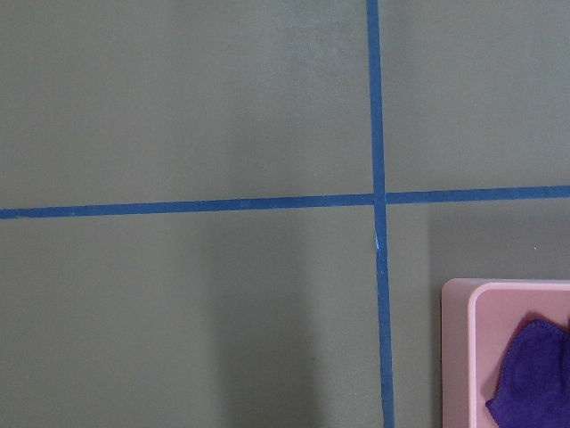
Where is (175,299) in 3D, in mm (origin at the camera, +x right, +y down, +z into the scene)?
(-103, 80, 381)

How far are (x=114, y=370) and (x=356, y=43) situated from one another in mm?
375

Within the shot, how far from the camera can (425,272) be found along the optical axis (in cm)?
35.7

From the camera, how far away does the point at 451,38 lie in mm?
362

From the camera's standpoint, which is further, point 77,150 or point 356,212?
point 77,150

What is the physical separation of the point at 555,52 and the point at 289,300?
0.315m

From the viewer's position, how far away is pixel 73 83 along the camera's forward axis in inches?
15.77

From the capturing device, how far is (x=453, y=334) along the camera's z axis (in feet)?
0.992

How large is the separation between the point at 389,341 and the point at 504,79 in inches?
9.75

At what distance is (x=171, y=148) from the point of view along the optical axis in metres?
0.387

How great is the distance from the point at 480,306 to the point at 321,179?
0.568 feet

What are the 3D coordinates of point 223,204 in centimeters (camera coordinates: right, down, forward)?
(-5.7, -0.7, 38.0)

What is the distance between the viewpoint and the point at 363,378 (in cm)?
36.0

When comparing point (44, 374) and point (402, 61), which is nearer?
point (402, 61)

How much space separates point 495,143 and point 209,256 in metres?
0.271

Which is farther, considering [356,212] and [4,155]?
[4,155]

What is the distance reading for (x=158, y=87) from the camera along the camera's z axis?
0.391 m

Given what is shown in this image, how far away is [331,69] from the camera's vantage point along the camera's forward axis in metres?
0.373

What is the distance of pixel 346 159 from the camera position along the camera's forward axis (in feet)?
1.209

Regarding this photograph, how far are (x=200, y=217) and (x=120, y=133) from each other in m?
0.113

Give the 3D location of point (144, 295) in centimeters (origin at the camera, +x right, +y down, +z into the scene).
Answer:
(-13.2, 7.7, 38.5)
